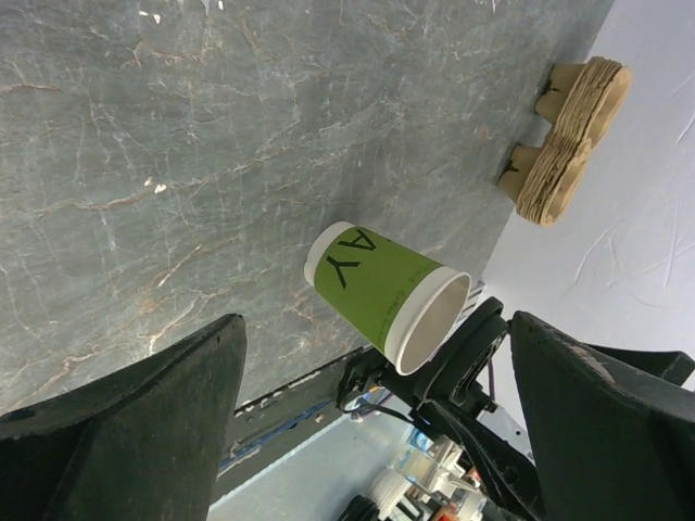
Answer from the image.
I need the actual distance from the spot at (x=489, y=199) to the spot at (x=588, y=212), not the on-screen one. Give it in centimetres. Approximately 20.8 centimetres
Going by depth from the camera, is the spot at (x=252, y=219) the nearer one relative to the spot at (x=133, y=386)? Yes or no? No
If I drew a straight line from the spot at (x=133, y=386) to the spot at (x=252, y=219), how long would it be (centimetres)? Approximately 22.2 centimetres
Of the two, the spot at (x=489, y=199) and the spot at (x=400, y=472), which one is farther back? The spot at (x=400, y=472)
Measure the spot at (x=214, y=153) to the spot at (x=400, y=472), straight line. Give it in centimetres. Approximately 91.9 centimetres
